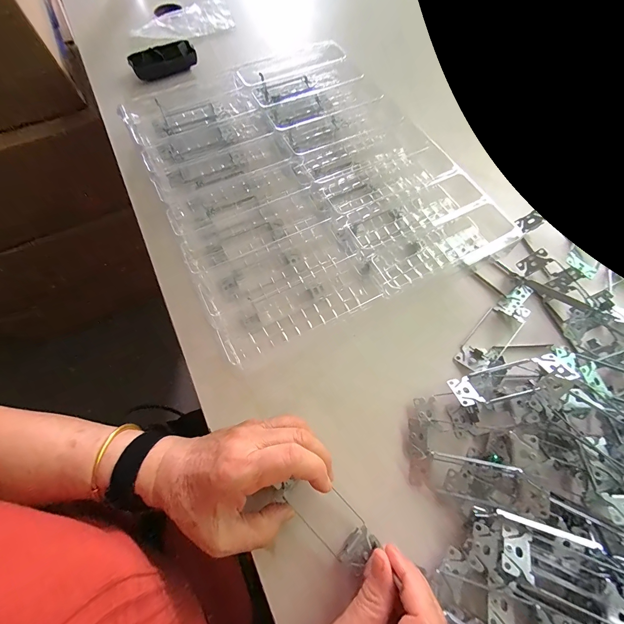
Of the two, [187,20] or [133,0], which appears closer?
[187,20]

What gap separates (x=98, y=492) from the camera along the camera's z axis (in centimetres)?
24.6

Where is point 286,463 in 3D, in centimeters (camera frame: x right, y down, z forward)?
(-1.9, 11.1, 21.2)

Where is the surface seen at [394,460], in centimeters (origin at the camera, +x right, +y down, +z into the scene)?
(8.1, 14.6, 28.5)

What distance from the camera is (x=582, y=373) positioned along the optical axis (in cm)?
27.6

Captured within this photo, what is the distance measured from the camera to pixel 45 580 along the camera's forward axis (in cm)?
14.3

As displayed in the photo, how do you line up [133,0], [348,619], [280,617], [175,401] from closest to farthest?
1. [348,619]
2. [280,617]
3. [175,401]
4. [133,0]

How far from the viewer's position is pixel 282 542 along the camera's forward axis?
25.9 centimetres

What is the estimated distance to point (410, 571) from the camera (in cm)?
20.9

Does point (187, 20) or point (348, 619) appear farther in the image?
point (187, 20)

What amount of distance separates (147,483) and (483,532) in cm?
28.2

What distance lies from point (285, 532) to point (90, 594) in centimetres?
15.2

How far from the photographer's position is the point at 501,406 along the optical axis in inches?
11.45

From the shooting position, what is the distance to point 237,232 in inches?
14.19

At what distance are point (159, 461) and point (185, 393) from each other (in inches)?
7.47

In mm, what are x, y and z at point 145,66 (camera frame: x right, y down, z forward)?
(-286, -421, 496)

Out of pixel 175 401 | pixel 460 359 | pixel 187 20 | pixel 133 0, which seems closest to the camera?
pixel 460 359

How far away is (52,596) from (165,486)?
92 mm

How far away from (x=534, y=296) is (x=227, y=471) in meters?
0.38

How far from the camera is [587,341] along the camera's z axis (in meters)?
0.33

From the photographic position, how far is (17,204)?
0.834 feet

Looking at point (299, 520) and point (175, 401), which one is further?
point (175, 401)

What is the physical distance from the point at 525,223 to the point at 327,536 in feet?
1.43
